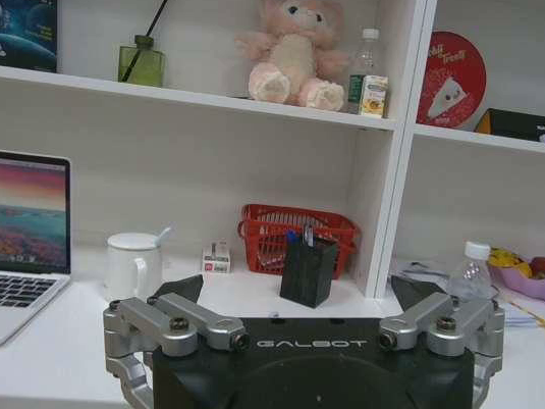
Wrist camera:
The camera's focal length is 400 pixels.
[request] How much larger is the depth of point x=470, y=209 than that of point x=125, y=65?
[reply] 6.4 inches
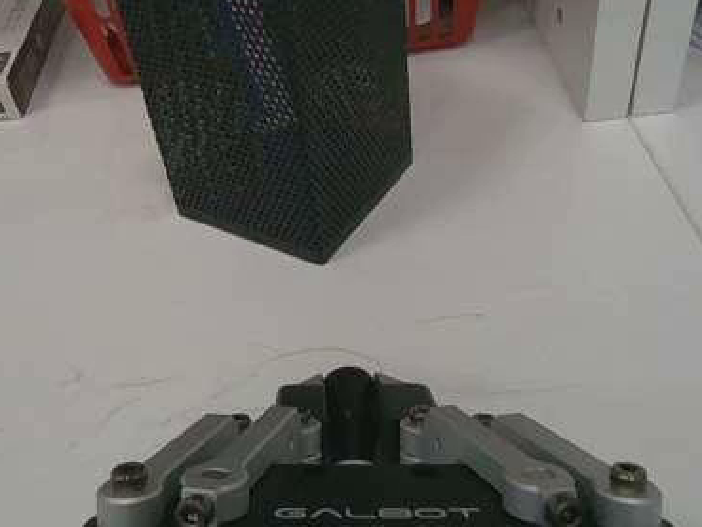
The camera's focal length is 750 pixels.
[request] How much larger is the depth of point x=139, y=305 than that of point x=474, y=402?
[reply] 1.6 inches
